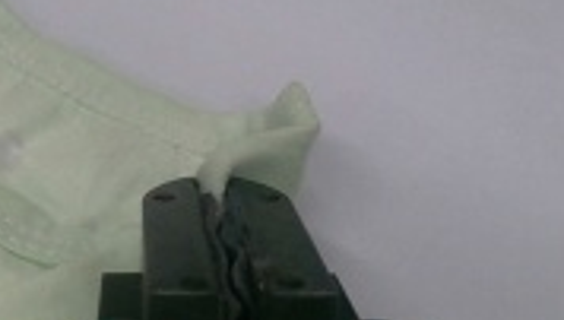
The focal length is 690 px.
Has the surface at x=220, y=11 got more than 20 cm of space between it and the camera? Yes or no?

No

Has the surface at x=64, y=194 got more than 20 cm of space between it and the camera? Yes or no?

No

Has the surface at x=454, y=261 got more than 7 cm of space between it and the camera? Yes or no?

Yes

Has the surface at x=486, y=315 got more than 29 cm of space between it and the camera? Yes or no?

No

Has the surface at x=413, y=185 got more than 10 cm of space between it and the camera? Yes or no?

Yes

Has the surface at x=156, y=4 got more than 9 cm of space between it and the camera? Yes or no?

Yes

